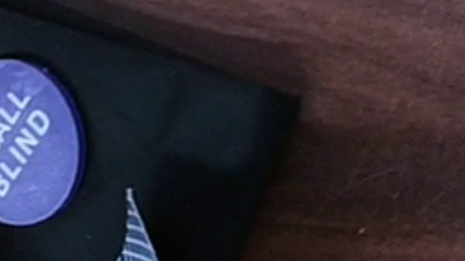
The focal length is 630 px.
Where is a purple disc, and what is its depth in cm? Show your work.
Pixel: (13, 128)
Endpoints: (14, 60), (14, 224)
Apparent span = 224 - 60 = 164 px
True span ≈ 4.6 cm
Distance = focal length · true span / apparent span = 630 · 4.6 / 164 = 17.7 cm
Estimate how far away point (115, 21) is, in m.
0.174
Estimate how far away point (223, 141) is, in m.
0.155
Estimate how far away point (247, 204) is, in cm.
15.5
